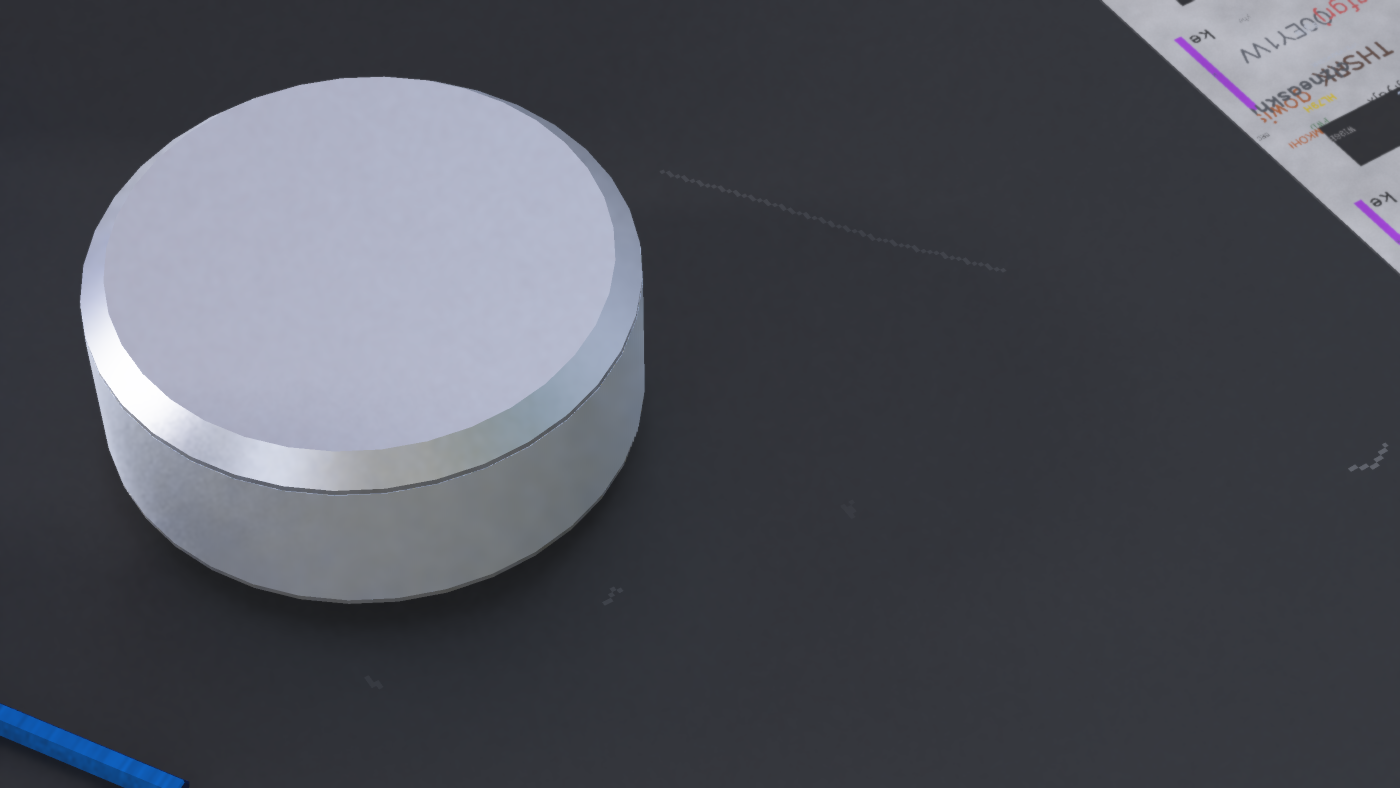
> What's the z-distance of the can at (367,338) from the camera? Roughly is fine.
The picture puts the can at (367,338) at a depth of 47cm.
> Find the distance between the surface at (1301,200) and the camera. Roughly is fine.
The estimated depth of the surface at (1301,200) from the camera is 54cm.
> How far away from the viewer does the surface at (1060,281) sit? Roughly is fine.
From the viewpoint of this photo, the surface at (1060,281) is 52cm away.
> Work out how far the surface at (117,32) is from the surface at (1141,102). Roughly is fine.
The segment joining the surface at (117,32) and the surface at (1141,102) has a length of 18cm.
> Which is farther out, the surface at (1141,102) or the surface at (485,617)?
Of the surface at (1141,102) and the surface at (485,617), the more remote from the camera is the surface at (1141,102).
